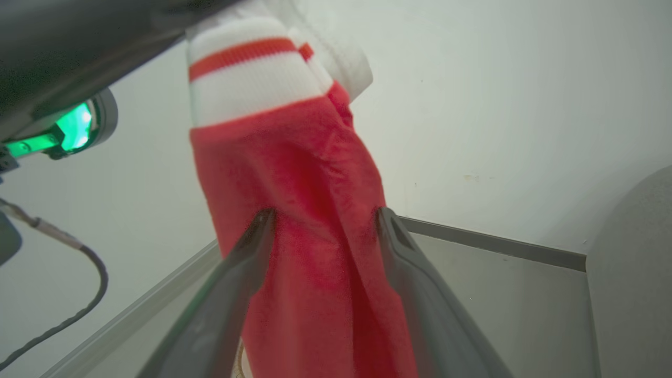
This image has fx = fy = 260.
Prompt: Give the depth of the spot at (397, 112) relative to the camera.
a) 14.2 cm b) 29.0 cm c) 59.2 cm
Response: c

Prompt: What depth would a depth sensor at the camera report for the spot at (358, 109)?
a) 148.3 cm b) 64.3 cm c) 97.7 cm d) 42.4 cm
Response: b

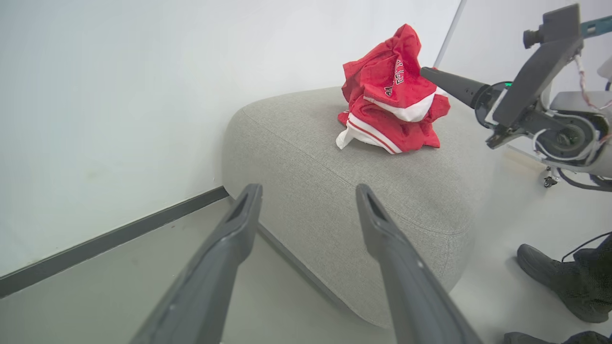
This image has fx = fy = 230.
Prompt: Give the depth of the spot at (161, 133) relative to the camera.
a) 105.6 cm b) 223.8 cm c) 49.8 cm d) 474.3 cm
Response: c

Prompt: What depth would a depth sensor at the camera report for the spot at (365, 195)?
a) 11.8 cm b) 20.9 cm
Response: a

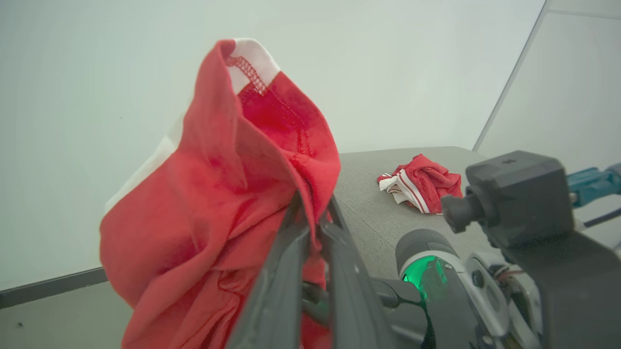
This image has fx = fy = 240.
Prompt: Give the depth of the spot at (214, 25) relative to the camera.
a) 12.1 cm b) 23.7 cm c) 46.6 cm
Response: c

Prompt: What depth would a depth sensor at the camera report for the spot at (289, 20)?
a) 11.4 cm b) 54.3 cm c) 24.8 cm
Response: b

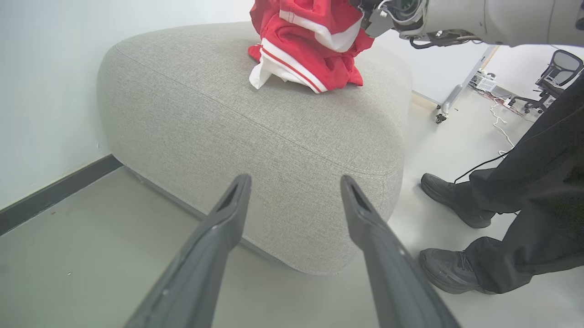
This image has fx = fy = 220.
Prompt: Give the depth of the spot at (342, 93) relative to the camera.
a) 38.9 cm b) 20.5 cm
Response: a

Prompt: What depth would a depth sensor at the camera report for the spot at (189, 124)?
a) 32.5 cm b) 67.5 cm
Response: a

